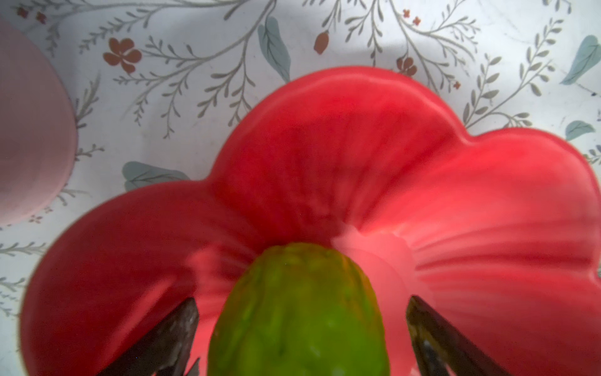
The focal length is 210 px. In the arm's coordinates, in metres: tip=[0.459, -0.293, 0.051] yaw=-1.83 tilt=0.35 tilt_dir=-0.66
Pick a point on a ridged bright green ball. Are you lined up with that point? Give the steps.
Ridged bright green ball: at (299, 323)
Spot straight below the gripper: (291, 273)
Gap right in the image ~ -0.004 m
Gap up in the image ~ 0.015 m (as if seen from straight overhead; perspective puts the point's pixel below the landing spot)
Image right, in the arm's axes = (cos(yaw), sin(yaw)) = (cos(-1.83), sin(-1.83)) = (-0.256, -0.967)
Image up, in the arm's axes = (-sin(yaw), cos(yaw)) = (0.967, -0.256)
Move = gap right * image right + gap up * image up = -0.004 * (-0.256, -0.967) + 0.015 * (0.967, -0.256) = (0.016, 0.000) m
Target = tip + move = (0.459, -0.293) + (0.016, 0.000) = (0.475, -0.293) m
Length of the move = sqrt(0.016**2 + 0.000**2) = 0.016 m
Lined up (within 0.02 m)? 0.016 < 0.02, so yes
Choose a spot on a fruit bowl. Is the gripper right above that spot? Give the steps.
Fruit bowl: at (351, 166)
Spot straight below the gripper: (291, 273)
Gap right in the image ~ 0.025 m
Gap up in the image ~ 0.058 m
Image right, in the arm's axes = (cos(yaw), sin(yaw)) = (cos(-1.83), sin(-1.83)) = (-0.256, -0.967)
Image up, in the arm's axes = (-sin(yaw), cos(yaw)) = (0.967, -0.256)
Move = gap right * image right + gap up * image up = 0.025 * (-0.256, -0.967) + 0.058 * (0.967, -0.256) = (0.050, -0.039) m
Target = tip + move = (0.459, -0.293) + (0.050, -0.039) = (0.509, -0.332) m
Length of the move = sqrt(0.050**2 + (-0.039)**2) = 0.063 m
Lined up (within 0.02 m)? 0.063 >= 0.02, so no
